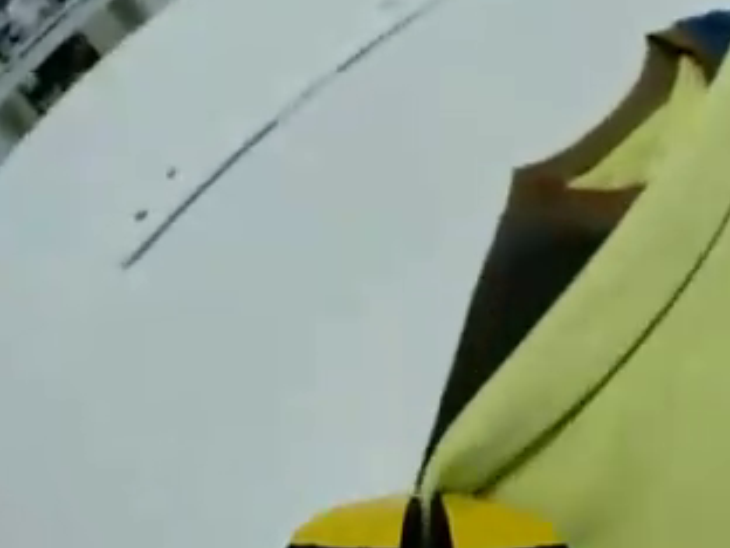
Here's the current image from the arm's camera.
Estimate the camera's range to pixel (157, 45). around 0.538 meters
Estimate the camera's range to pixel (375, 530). around 0.092 meters
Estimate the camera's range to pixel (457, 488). around 0.118 meters
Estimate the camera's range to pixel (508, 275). around 0.157 meters
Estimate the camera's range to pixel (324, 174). around 0.237 meters
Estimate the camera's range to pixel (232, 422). around 0.177 meters
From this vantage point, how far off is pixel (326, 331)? around 0.183 meters
